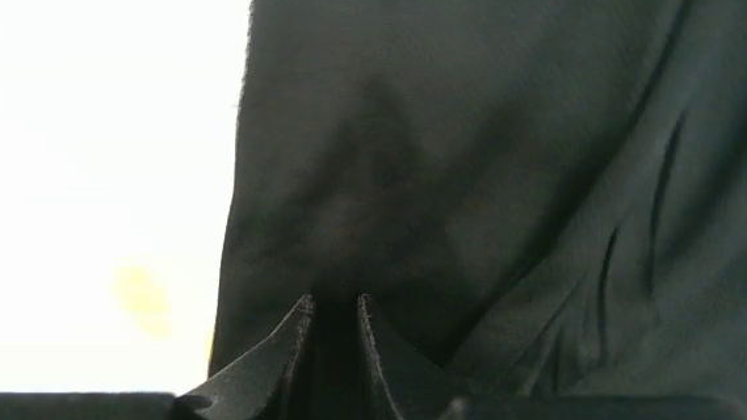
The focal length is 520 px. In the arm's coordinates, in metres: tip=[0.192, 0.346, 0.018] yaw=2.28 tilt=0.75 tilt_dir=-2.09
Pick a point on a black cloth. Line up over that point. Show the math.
Black cloth: at (499, 118)
Where the gripper would land: (337, 306)
Offset right in the picture: about 0.043 m
Offset up in the picture: about 0.053 m
Picture right, in the arm's axes = (cos(yaw), sin(yaw)) = (cos(2.28), sin(2.28)) = (-0.651, 0.759)
Picture up, in the arm's axes = (-sin(yaw), cos(yaw)) = (-0.759, -0.651)
Move = offset right * picture right + offset up * picture up = 0.043 * (-0.651, 0.759) + 0.053 * (-0.759, -0.651) = (-0.068, -0.002) m
Target = tip + move = (0.192, 0.346) + (-0.068, -0.002) = (0.124, 0.344) m
Distance to move = sqrt((-0.068)^2 + (-0.002)^2) = 0.068 m
Lined up before the move (within 0.02 m)? 0.068 >= 0.02, so no
